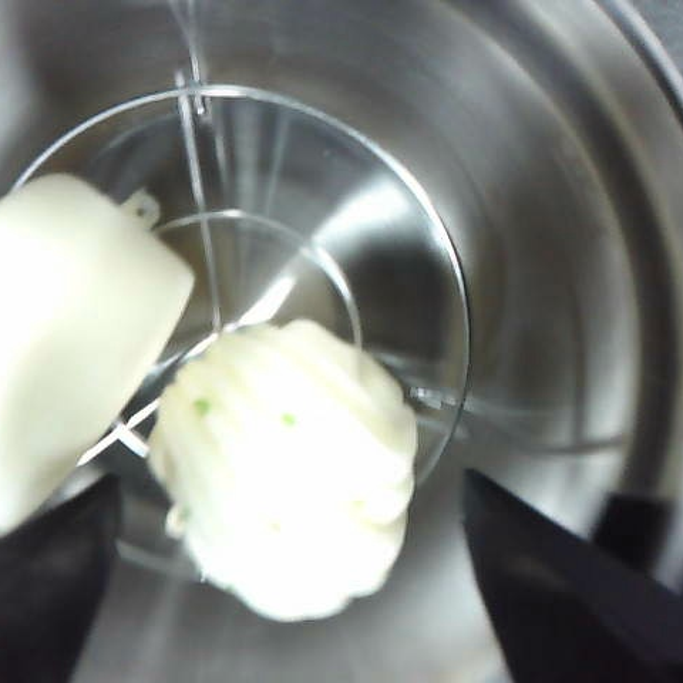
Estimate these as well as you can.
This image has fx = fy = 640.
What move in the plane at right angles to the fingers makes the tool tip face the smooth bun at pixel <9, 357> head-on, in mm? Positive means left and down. [46, -33]
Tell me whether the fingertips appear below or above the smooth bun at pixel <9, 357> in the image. below
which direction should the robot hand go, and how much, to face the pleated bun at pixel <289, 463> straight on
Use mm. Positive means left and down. [1, -11]
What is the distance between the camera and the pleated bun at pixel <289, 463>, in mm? 113
